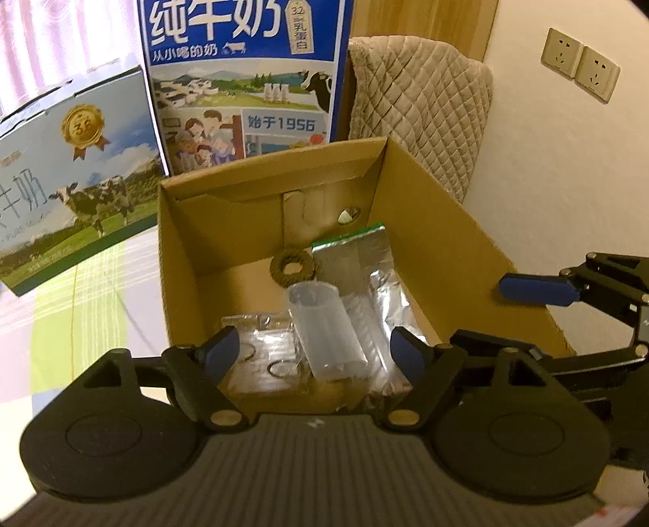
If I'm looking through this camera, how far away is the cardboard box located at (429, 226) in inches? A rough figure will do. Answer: Approximately 10 inches.
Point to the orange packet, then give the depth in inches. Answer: This photo doesn't show any orange packet.
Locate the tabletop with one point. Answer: (81, 307)
